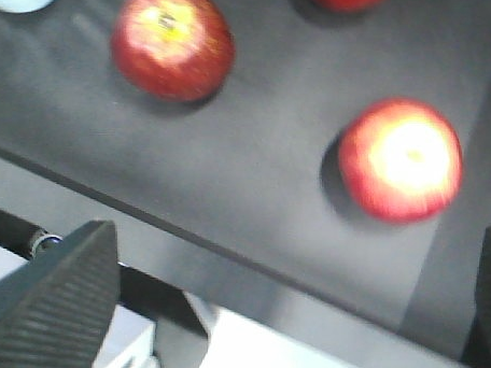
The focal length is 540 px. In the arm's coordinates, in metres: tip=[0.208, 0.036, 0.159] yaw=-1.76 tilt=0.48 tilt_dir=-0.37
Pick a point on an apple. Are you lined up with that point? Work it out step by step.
Apple: pixel (171, 40)
Going straight down, the gripper lands at: (265, 209)
Offset right in the picture ≈ -0.058 m
Offset up in the picture ≈ 0.097 m
Picture right, in the arm's axes = (cos(yaw), sin(yaw)) = (cos(-1.76), sin(-1.76)) = (-0.188, -0.982)
Picture up, in the arm's axes = (-sin(yaw), cos(yaw)) = (0.982, -0.188)
Move = offset right × picture right + offset up × picture up = -0.058 × (-0.188, -0.982) + 0.097 × (0.982, -0.188) = (0.106, 0.039) m
Goal = tip + move = (0.208, 0.036) + (0.106, 0.039) = (0.314, 0.075) m
Distance to move = √(0.106² + 0.039²) = 0.113 m
Lined up (within 0.02 m)? 0.113 ≥ 0.02, so no
